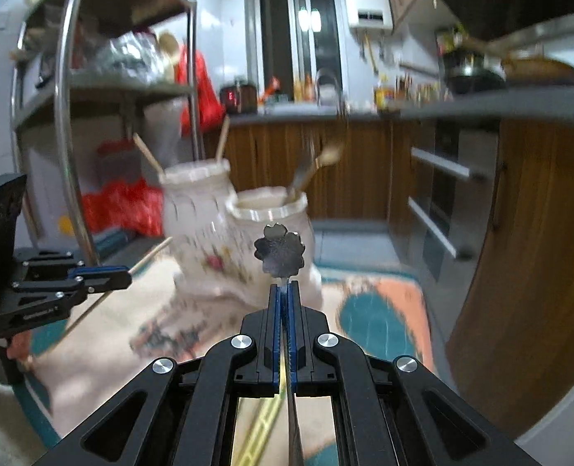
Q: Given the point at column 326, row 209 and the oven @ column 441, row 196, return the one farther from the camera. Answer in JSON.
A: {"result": "point at column 326, row 209"}
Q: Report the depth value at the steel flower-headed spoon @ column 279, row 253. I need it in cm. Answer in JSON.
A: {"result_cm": 13.0}
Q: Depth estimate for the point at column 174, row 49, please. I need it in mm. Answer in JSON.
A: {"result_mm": 990}
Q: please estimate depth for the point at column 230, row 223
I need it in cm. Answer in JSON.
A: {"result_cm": 23.8}
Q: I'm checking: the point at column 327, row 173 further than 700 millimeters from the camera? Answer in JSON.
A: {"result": true}
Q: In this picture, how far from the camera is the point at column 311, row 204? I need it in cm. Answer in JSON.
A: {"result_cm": 161.9}
